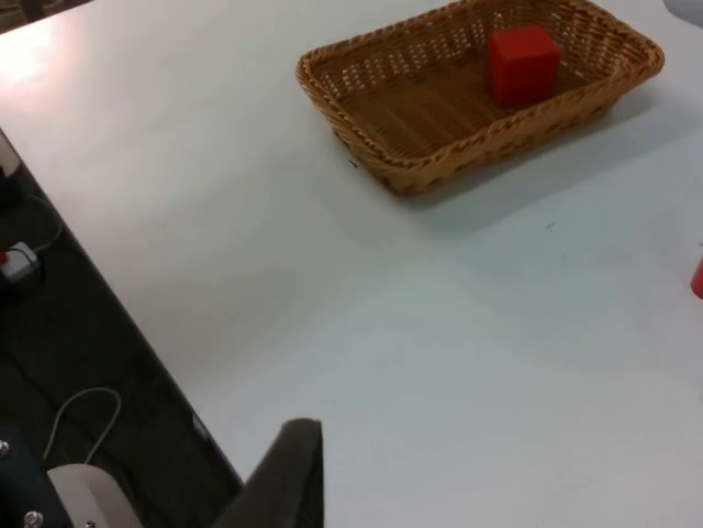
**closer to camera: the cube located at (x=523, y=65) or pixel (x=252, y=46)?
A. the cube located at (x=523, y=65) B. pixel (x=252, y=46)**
A.

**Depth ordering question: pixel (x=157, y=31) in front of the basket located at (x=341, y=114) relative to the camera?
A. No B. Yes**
A.

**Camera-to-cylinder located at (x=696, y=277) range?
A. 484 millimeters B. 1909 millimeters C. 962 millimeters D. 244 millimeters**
A.

